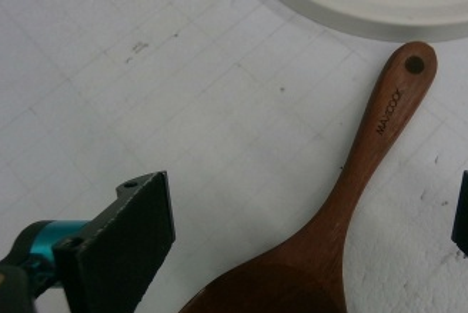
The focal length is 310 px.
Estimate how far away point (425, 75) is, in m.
0.145
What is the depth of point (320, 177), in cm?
14.3
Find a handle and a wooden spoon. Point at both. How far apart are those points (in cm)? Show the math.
Handle: pixel (407, 76), depth ≈ 14.4 cm
Wooden spoon: pixel (274, 302), depth ≈ 11.7 cm
Offset across the image ≈ 11.2 cm
Depth offset = 14.4 − 11.7 = 2.7 cm
Total distance = √(offset across the image² + depth offset²) = √(11.2² + 2.7²) = 11.5 cm
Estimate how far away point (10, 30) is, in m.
0.174
